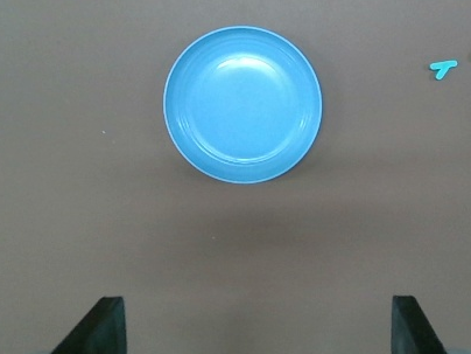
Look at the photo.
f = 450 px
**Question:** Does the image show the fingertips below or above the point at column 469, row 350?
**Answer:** above

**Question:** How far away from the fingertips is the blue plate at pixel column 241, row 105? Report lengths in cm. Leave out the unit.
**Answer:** 43.1

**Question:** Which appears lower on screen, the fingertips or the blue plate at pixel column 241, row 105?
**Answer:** the fingertips

